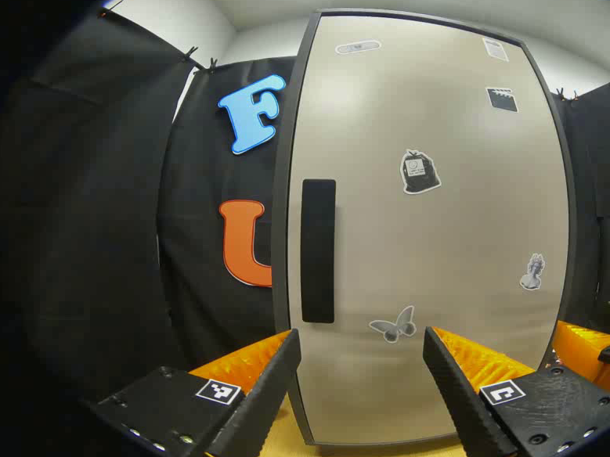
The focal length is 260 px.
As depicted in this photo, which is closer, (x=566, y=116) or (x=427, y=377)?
(x=427, y=377)

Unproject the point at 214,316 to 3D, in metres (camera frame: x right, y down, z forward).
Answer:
(-0.308, 0.313, 0.730)

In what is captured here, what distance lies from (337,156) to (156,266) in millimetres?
728

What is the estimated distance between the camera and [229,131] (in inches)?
30.09

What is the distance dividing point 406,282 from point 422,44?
32.2 centimetres

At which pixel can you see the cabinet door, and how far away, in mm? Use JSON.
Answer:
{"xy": [419, 236], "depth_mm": 207}

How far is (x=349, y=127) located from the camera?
0.722 ft

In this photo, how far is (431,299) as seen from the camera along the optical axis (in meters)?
0.20

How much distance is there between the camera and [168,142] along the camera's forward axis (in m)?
0.73

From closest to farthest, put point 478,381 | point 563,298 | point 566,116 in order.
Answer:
point 478,381 → point 563,298 → point 566,116

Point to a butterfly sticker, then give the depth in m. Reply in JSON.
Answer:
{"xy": [390, 328], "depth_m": 0.212}

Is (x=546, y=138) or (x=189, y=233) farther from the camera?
(x=189, y=233)

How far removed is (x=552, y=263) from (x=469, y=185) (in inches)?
5.99

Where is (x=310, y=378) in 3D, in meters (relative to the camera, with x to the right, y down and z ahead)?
(-0.006, 0.184, 0.230)

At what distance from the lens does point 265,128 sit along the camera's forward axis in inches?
29.13

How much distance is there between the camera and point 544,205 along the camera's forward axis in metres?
0.18

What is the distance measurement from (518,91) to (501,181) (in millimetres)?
156

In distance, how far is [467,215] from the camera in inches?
7.81

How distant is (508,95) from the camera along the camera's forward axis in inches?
7.24
